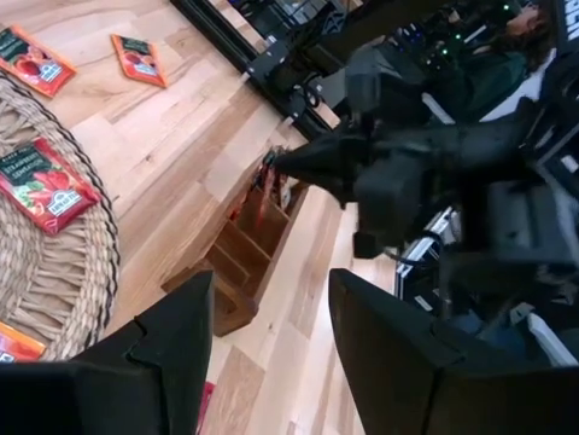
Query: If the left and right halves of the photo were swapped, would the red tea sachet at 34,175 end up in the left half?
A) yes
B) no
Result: B
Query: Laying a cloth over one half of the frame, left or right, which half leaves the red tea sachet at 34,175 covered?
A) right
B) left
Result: B
